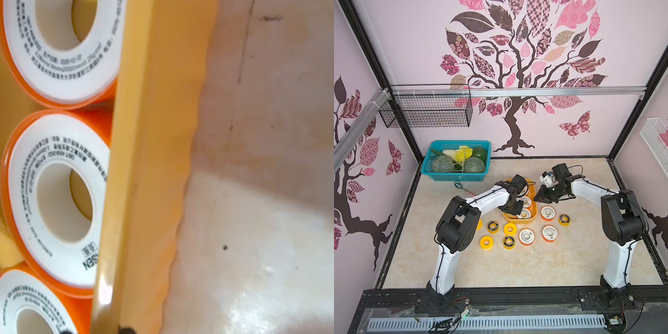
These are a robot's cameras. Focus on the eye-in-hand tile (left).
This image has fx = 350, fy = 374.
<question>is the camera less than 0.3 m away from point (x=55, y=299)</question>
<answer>yes</answer>
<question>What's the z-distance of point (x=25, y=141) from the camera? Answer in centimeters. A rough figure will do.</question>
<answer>approx. 14 cm</answer>
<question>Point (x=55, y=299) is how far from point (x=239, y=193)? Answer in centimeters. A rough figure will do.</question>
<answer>approx. 9 cm</answer>
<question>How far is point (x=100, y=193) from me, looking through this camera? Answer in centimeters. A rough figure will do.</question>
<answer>approx. 13 cm</answer>
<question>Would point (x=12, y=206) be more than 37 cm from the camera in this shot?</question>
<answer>no</answer>
